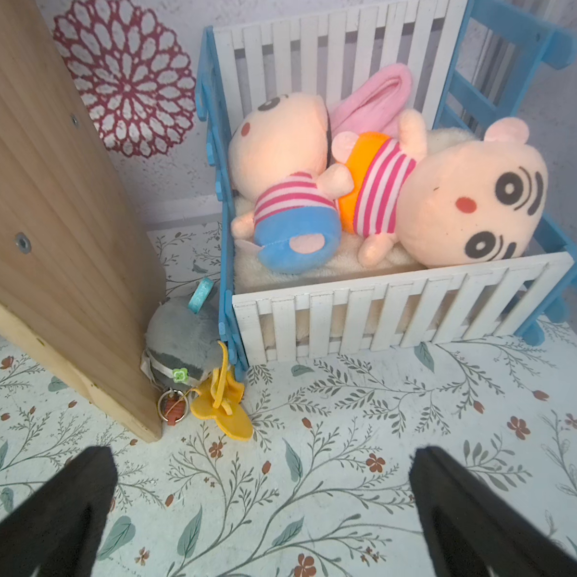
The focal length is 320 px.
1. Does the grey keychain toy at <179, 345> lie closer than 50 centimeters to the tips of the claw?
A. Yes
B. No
A.
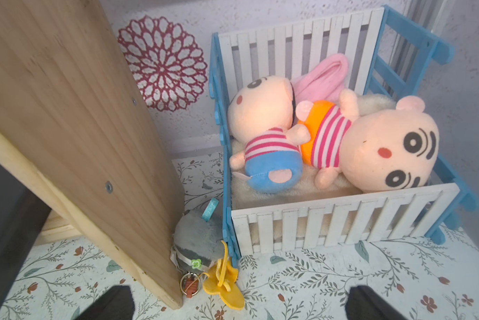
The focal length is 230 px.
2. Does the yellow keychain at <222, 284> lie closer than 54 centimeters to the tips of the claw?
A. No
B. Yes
B.
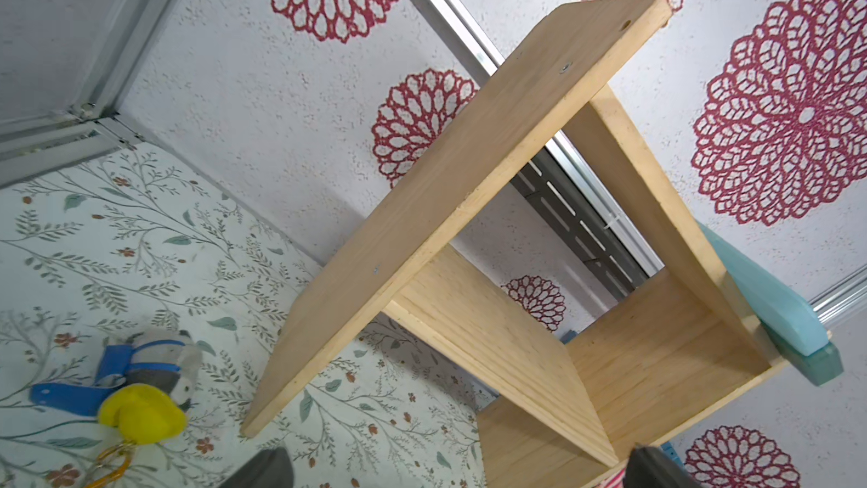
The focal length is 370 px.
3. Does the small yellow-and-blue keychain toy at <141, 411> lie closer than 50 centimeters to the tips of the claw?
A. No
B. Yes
B.
